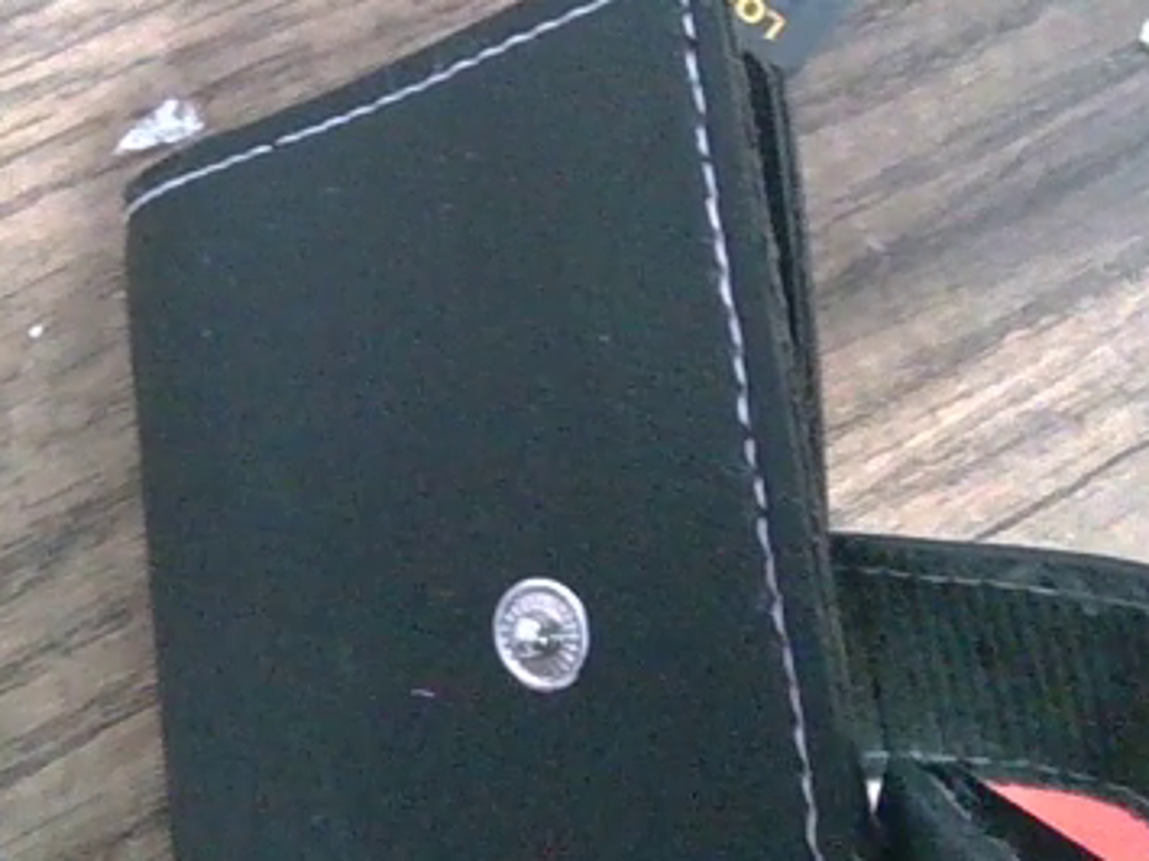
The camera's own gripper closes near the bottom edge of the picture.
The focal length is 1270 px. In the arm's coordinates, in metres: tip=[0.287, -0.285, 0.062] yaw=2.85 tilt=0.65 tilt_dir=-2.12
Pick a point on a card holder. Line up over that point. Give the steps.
Card holder: at (519, 810)
Going straight down, the gripper lands at: (409, 826)
Gap right in the image ≈ 0.008 m
Gap up in the image ≈ 0.002 m
Image right, in the arm's axes = (cos(yaw), sin(yaw)) = (cos(2.85), sin(2.85)) = (-0.958, 0.287)
Image up, in the arm's axes = (-sin(yaw), cos(yaw)) = (-0.287, -0.958)
Move = gap right × image right + gap up × image up = 0.008 × (-0.958, 0.287) + 0.002 × (-0.287, -0.958) = (-0.008, 0.000) m
Goal = tip + move = (0.287, -0.285) + (-0.008, 0.000) = (0.279, -0.285) m
Distance to move = √((-0.008)² + 0.000²) = 0.008 m
Lined up before the move (within 0.02 m)? 0.008 < 0.02, so yes
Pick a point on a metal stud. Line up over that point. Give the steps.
Metal stud: at (538, 619)
Going straight down, the gripper lands at: (409, 826)
Gap right in the image ≈ 0.008 m
Gap up in the image ≈ 0.017 m
Image right, in the arm's axes = (cos(yaw), sin(yaw)) = (cos(2.85), sin(2.85)) = (-0.958, 0.287)
Image up, in the arm's axes = (-sin(yaw), cos(yaw)) = (-0.287, -0.958)
Move = gap right × image right + gap up × image up = 0.008 × (-0.958, 0.287) + 0.017 × (-0.287, -0.958) = (-0.013, -0.014) m
Goal = tip + move = (0.287, -0.285) + (-0.013, -0.014) = (0.274, -0.299) m
Distance to move = √((-0.013)² + (-0.014)²) = 0.019 m
Lined up before the move (within 0.02 m)? 0.019 < 0.02, so yes
